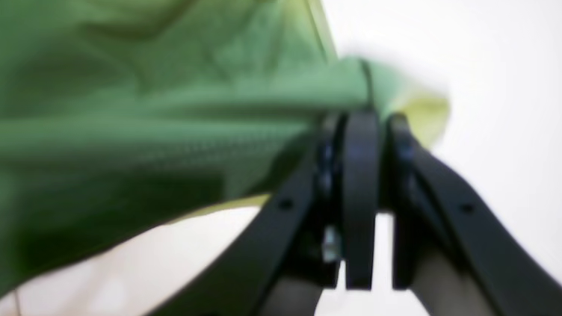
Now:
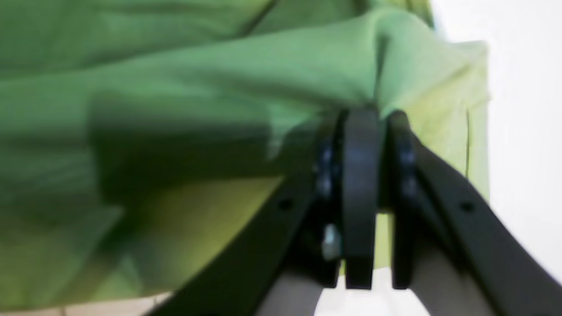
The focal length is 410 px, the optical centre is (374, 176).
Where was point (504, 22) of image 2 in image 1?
out of view
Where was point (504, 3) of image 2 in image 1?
out of view
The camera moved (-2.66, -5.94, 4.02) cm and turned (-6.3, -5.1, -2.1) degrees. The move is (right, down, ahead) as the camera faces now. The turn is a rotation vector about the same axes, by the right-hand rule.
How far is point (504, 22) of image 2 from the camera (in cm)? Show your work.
Same point in image 1: out of view, so can't triangulate
Depth ≈ 18.6 cm
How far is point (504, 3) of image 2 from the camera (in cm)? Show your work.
Same point in image 1: out of view, so can't triangulate
Depth ≈ 18.3 cm
